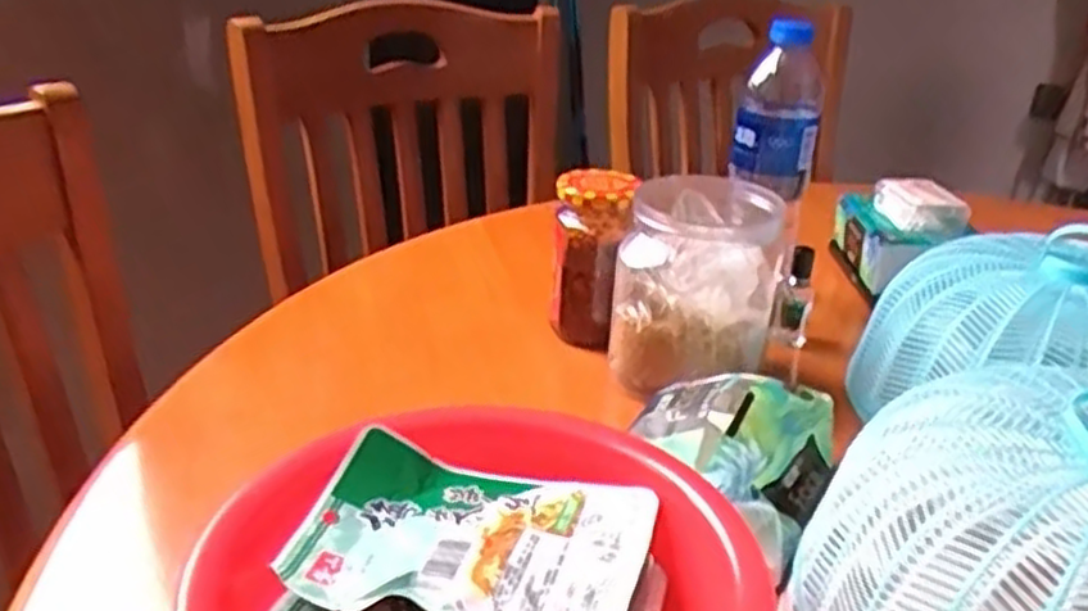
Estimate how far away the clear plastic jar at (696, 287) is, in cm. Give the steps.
Endpoints: (653, 178), (652, 396)
Physical size ≈ 15.2 cm
Size in pixels = √((653 - 652)² + (396 - 178)²) = 218 px
Focal length ≈ 940 px
Distance from the camera = focal length × physical size / size in pixels = 940 × 15.2 / 218 = 65.5 cm
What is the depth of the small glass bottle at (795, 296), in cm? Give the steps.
Endpoints: (802, 245), (789, 346)
Physical size ≈ 7.8 cm
Size in pixels = √((802 - 789)² + (346 - 245)²) = 102 px
Distance from the camera = focal length × physical size / size in pixels = 940 × 7.8 / 102 = 71.9 cm
